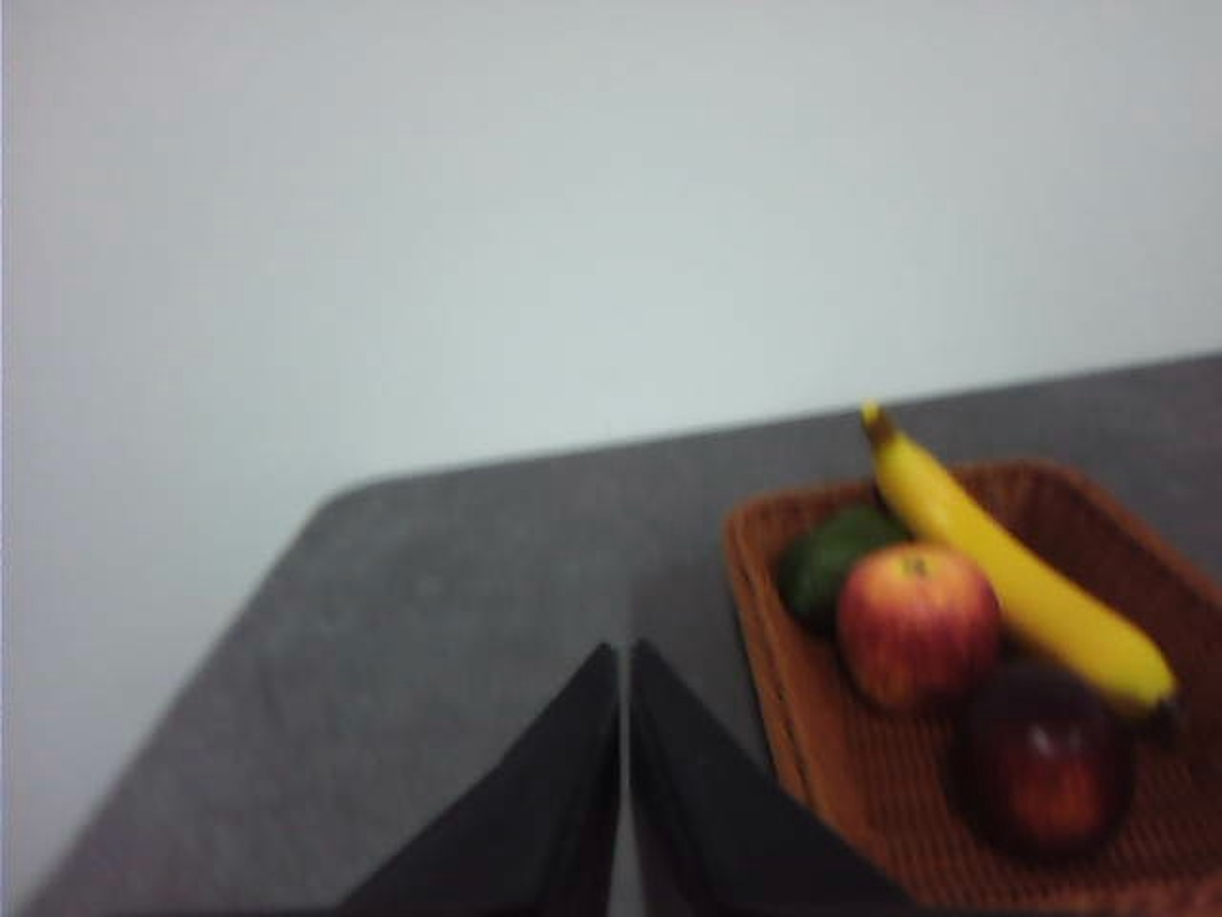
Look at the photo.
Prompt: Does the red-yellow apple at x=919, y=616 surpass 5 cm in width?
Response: yes

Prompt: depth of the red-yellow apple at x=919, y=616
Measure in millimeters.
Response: About 360 mm.

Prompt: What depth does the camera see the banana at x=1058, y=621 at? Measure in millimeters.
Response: The banana at x=1058, y=621 sits about 375 mm away.

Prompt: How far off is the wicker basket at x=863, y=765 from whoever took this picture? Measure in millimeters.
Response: Maybe 367 mm.

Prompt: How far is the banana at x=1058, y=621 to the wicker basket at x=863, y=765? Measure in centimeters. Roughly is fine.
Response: approx 10 cm

